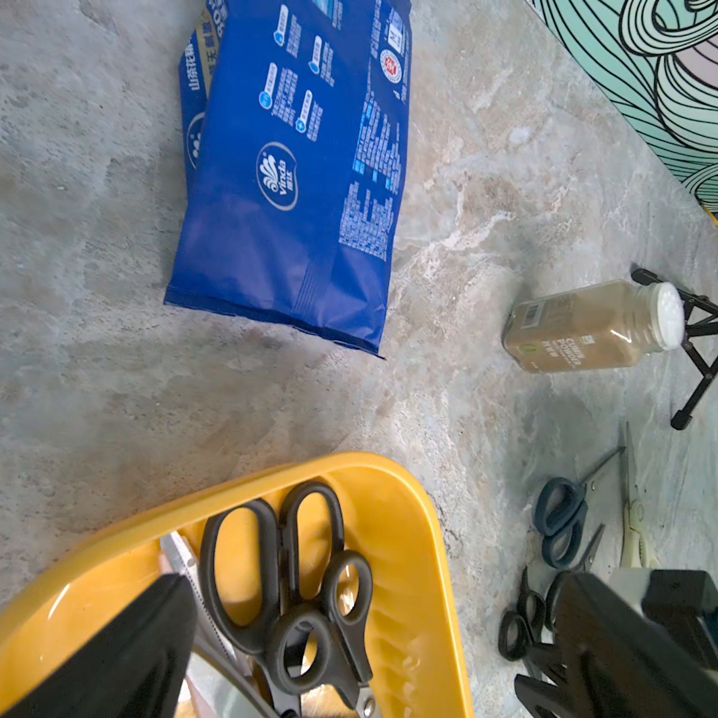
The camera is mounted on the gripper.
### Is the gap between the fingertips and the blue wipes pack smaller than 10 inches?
Yes

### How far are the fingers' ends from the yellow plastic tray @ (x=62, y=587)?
That's about 3.3 inches.

